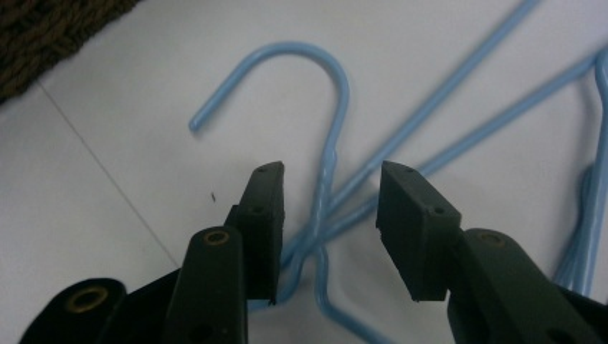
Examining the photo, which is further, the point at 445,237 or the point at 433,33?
the point at 433,33

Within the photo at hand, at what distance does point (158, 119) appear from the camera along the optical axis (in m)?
0.129

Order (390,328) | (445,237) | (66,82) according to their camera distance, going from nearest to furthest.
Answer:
(445,237) < (390,328) < (66,82)

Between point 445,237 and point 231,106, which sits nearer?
point 445,237

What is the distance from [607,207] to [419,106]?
78 millimetres

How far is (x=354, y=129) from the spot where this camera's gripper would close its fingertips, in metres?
0.029

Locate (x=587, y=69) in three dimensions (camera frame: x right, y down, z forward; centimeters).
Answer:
(11.3, -4.1, 12.4)

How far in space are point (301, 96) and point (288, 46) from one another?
0.023m

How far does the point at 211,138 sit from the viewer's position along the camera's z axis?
12.6 centimetres

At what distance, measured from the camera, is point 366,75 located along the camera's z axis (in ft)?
0.421

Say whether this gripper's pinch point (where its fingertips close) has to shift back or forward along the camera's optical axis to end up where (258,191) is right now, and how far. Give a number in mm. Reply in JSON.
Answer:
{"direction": "back", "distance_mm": 33}

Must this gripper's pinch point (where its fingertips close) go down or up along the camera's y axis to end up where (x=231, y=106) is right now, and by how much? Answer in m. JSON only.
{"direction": "up", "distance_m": 0.033}

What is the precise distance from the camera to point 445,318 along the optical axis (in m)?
0.111

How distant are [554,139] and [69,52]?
20.0 cm

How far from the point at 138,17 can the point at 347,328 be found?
15.5 centimetres

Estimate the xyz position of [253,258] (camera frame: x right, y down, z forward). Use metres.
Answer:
(-0.012, 0.020, 0.073)

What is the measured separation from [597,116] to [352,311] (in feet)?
0.399

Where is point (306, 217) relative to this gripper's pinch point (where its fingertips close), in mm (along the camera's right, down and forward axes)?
(-8, 11, 7)

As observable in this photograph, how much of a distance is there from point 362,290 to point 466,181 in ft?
0.189

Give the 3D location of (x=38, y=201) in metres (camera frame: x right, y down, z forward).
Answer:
(-0.107, 0.012, 0.125)

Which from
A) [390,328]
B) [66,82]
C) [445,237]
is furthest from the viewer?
[66,82]

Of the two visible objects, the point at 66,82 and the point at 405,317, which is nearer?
the point at 405,317

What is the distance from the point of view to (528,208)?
11.6 centimetres

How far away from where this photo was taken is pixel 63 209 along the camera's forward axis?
0.406 ft

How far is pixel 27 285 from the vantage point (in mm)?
119

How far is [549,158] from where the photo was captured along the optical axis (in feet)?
0.392

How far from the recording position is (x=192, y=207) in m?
0.122
